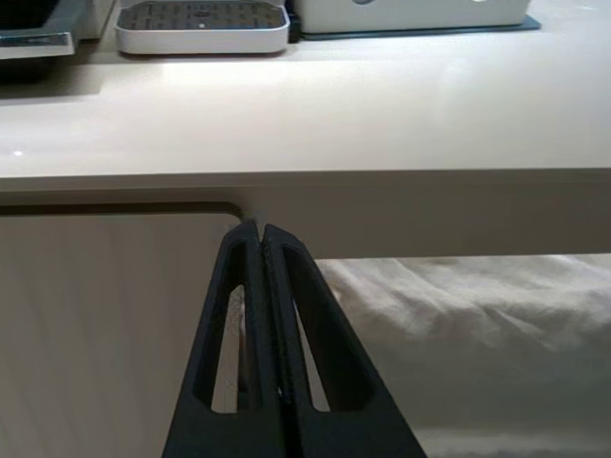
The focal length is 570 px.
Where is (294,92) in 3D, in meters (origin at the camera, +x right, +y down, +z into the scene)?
(-0.013, -0.133, 0.567)

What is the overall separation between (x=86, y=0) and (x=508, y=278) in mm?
659

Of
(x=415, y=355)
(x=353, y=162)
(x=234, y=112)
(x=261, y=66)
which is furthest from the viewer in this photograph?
(x=415, y=355)

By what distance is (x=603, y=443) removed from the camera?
875 millimetres

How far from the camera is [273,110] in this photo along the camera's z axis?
1.754ft

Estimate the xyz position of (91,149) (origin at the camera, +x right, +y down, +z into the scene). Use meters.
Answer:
(-0.179, -0.068, 0.458)

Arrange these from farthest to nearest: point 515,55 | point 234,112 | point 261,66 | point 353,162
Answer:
point 515,55, point 261,66, point 234,112, point 353,162

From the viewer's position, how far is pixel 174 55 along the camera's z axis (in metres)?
0.615

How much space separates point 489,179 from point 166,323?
1.045ft

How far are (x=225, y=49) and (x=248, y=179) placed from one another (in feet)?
0.734

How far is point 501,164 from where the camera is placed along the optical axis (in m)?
0.495

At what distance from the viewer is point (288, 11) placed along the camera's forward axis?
0.684 meters

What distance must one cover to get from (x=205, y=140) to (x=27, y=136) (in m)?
0.156

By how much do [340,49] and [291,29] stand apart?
59 millimetres

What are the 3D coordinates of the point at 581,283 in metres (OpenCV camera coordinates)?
(0.381, 0.079, 0.862)

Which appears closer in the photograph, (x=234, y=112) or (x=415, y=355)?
(x=234, y=112)

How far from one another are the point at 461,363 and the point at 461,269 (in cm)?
13.3

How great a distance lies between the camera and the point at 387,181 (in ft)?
1.573

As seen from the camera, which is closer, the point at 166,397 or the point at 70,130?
the point at 70,130

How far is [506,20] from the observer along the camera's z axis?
73.0cm

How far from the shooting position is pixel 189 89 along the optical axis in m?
0.558

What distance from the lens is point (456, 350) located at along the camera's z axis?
2.714 ft
